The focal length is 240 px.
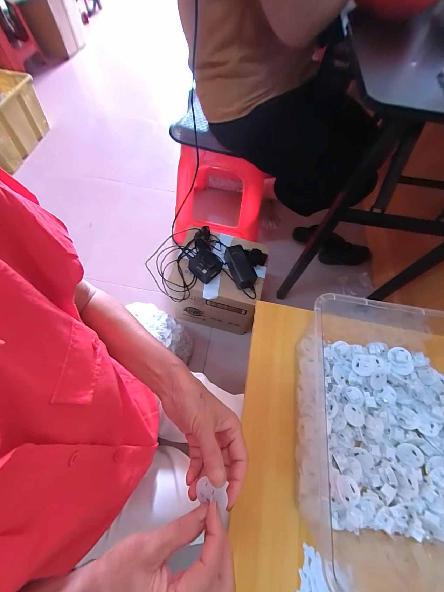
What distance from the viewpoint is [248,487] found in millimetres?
358

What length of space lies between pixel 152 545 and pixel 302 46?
811 millimetres

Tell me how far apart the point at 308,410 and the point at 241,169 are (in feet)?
2.629

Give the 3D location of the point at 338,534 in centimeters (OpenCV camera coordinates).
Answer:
(15.0, 30.5, 31.0)

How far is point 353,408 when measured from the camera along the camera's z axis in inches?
14.95

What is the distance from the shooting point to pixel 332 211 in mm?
616

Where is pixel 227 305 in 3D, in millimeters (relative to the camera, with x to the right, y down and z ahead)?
(17, 30, 770)

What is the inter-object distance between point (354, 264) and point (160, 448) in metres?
1.171

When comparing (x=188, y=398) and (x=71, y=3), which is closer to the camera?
(x=188, y=398)

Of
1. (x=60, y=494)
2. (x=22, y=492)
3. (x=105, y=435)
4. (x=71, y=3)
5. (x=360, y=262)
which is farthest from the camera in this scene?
(x=71, y=3)

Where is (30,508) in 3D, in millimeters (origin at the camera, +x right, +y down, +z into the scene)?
(-153, 169, 193)

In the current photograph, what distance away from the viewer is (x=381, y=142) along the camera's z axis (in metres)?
0.447

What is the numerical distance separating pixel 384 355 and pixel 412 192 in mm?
421

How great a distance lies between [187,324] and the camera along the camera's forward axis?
38.85 inches

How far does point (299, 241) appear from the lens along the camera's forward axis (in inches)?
50.38

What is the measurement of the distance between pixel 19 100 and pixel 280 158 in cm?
149.7

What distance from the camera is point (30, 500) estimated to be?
0.194 metres

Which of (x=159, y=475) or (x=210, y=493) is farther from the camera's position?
(x=159, y=475)

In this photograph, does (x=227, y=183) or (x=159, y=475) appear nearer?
(x=159, y=475)

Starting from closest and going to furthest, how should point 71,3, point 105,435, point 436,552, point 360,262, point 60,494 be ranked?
point 60,494 < point 105,435 < point 436,552 < point 360,262 < point 71,3

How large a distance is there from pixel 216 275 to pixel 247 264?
10.4 cm

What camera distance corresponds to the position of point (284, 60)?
0.540 metres

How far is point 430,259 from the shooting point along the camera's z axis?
0.720 metres
